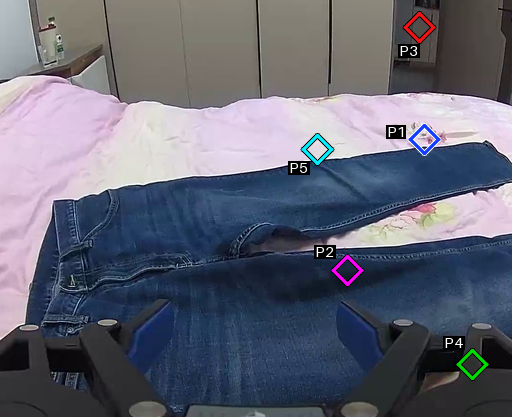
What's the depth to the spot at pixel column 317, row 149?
about 773 millimeters
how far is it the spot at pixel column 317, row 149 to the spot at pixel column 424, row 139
about 295 millimeters
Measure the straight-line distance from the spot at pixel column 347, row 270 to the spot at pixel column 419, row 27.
about 4997 millimeters
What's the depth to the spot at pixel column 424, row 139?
about 821 millimeters
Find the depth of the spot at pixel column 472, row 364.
about 68 millimeters
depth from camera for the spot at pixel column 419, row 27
about 4159 millimeters
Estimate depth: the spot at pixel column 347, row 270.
about 443 millimeters
